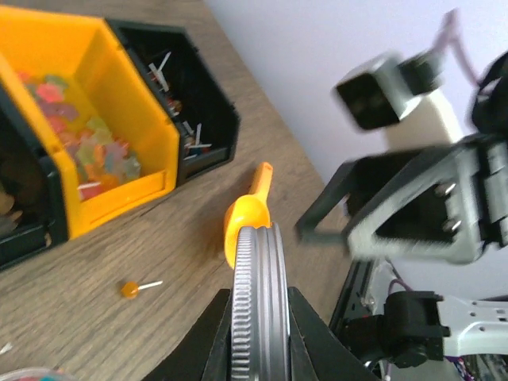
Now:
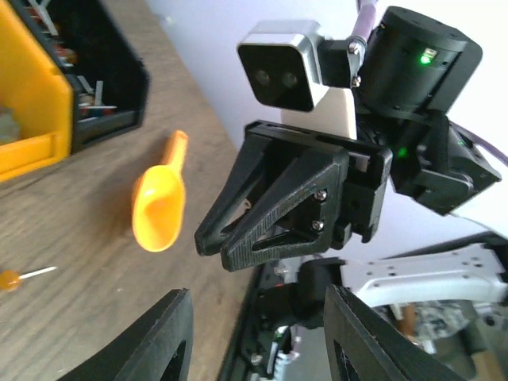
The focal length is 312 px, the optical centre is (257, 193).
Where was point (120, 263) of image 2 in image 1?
[213, 282]
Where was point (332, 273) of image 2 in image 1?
[425, 309]
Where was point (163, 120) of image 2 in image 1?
[251, 153]
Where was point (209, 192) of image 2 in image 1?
[294, 219]
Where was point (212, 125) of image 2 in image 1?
[296, 155]
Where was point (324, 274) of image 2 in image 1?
[417, 308]
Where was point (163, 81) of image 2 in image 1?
[251, 118]
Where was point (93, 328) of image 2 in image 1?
hidden
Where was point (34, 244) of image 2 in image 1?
[148, 261]
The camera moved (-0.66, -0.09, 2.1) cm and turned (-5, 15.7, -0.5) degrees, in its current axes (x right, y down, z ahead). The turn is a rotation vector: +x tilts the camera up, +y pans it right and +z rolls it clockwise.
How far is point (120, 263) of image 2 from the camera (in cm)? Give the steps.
In image 1: (213, 282)
Lens distortion: small
Without the rotation = (213, 282) rotated by (5, -15.7, 0.5) degrees = (121, 258)
Shift in y = 258 - 263 = -5 px, too small to triangulate
Depth by eye ≈ 32.5 cm
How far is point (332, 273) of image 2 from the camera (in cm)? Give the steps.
In image 1: (425, 309)
Lens distortion: small
Without the rotation = (425, 309) rotated by (5, -15.7, 0.5) degrees = (323, 270)
Shift in x = 323 - 332 = -9 px, too small to triangulate
Depth by eye ≈ 44.6 cm
